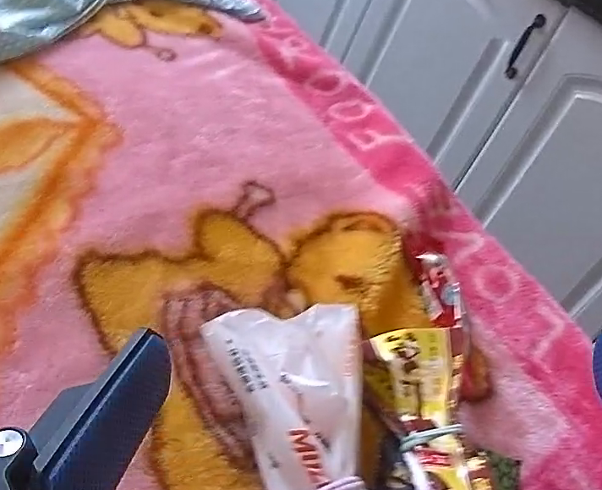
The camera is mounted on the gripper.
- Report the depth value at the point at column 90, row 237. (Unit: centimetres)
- About 26.2 cm.
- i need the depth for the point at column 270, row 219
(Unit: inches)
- About 12.6 in.
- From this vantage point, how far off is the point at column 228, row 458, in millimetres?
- About 209 mm.
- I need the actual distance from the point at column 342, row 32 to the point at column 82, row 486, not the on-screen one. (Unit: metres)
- About 1.156 m.
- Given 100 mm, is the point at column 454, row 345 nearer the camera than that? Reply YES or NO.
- NO.
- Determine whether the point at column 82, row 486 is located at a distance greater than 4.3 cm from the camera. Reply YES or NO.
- YES.
